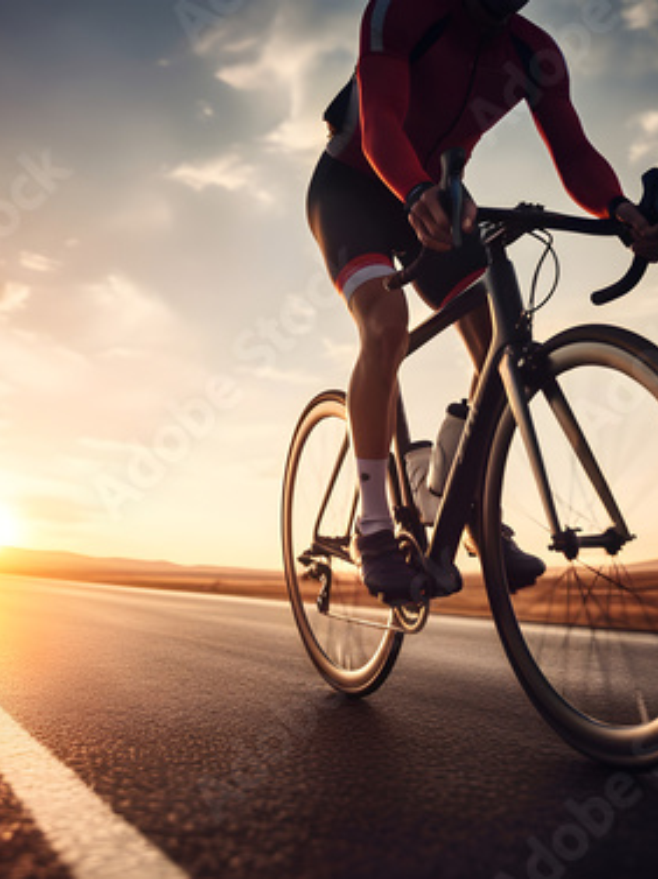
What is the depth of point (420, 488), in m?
3.13
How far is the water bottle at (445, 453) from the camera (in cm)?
293.0
